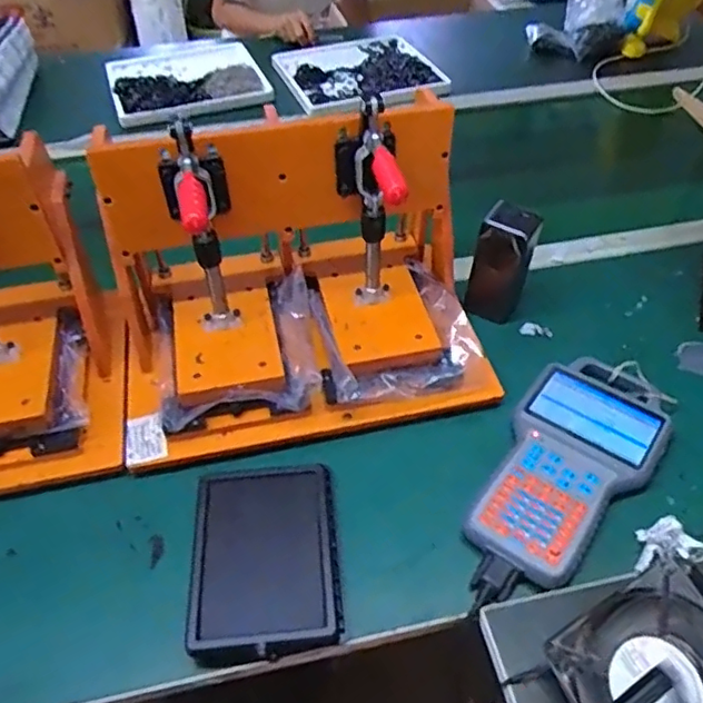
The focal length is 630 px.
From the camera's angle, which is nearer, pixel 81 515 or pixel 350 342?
pixel 81 515

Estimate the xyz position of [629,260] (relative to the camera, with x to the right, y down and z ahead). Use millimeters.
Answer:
(363, -119, 827)

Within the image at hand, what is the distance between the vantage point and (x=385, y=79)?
1.175 m

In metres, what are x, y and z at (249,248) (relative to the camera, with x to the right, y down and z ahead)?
(-0.118, -0.120, 0.734)

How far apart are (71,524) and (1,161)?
32.8cm

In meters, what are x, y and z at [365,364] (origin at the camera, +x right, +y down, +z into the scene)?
(0.014, 0.013, 0.643)

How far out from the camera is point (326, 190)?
2.032 feet

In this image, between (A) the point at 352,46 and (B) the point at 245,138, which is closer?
(B) the point at 245,138

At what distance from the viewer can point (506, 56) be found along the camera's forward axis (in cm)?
130.3

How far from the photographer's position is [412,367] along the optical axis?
653mm

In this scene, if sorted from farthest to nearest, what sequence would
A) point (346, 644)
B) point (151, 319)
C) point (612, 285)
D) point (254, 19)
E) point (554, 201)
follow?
point (254, 19)
point (554, 201)
point (612, 285)
point (151, 319)
point (346, 644)

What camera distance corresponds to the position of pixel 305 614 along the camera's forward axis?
49.5 centimetres

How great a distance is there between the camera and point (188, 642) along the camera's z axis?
18.96 inches

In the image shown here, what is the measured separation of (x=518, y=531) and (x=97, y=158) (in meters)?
0.487

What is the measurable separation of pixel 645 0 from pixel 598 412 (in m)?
0.949

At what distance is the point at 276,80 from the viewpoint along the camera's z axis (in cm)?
121.3

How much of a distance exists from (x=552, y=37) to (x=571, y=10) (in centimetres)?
5.5

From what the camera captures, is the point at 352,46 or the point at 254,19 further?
the point at 254,19

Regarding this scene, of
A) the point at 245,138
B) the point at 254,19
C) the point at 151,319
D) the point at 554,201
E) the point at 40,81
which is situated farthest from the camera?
the point at 254,19

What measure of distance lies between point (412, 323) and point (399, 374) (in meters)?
0.055

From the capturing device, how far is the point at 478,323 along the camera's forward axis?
74.6 cm

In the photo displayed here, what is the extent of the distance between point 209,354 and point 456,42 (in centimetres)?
102.6

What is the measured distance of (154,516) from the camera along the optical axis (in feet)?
1.910
